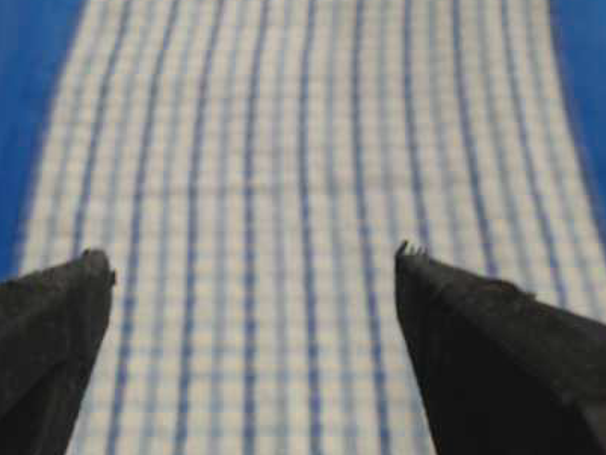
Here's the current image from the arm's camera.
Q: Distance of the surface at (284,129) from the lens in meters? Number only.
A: 0.485
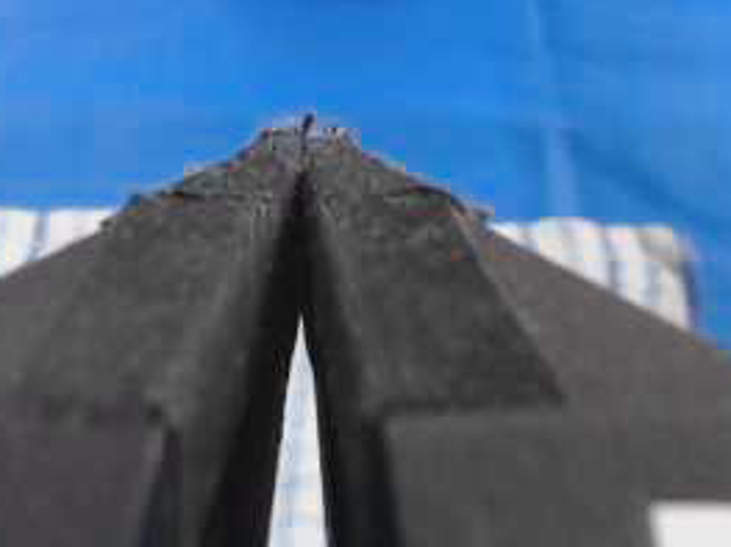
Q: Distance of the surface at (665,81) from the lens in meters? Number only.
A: 0.682
